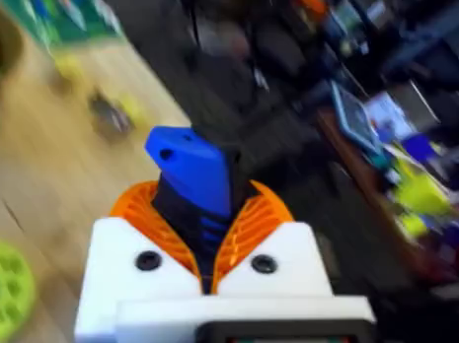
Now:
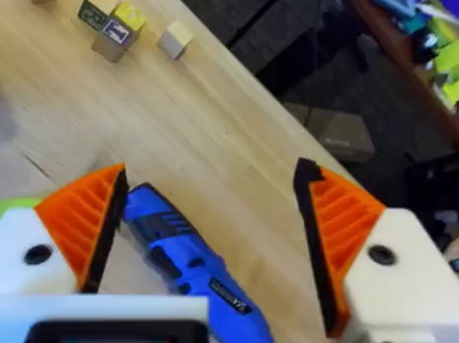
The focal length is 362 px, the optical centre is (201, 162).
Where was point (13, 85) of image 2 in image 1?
[14, 144]
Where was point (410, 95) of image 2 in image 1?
[377, 225]
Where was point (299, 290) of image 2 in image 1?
out of view
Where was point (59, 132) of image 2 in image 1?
[44, 193]
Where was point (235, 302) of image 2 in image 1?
out of view
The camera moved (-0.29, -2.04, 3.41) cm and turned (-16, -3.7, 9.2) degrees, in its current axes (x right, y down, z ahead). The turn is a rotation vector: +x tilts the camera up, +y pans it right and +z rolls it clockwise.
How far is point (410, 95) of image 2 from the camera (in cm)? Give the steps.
In image 1: (377, 225)
Lens distortion: small
Corrected for the turn = (377, 225) rotated by (16, 3.7, -9.2) degrees = (407, 92)
Disparity in x = 407 - 410 = -3 px, too small to triangulate
Depth by eye: about 299.7 cm
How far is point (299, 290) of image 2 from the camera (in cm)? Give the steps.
In image 1: out of view, so can't triangulate
Depth by eye: about 43.3 cm
